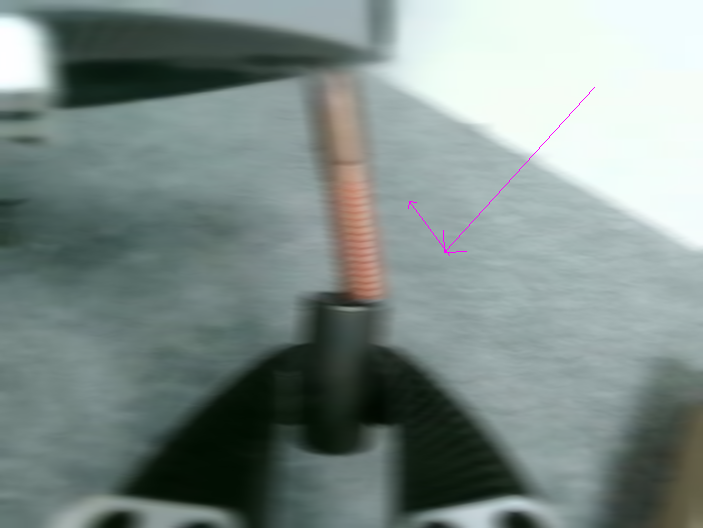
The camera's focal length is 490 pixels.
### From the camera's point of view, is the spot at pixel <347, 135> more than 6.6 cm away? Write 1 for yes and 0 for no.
1

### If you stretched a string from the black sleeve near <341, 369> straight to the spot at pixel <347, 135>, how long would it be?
Roughly 5.5 cm

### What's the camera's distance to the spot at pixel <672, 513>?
Roughly 21.0 cm

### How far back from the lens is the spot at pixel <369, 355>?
Roughly 12.0 cm

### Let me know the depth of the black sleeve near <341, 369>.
Roughly 11.7 cm

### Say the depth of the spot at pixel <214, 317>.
Roughly 25.8 cm

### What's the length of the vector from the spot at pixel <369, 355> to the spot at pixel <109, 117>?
Roughly 34.7 cm

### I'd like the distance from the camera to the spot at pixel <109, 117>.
Roughly 37.6 cm

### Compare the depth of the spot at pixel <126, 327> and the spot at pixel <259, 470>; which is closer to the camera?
The spot at pixel <259, 470>

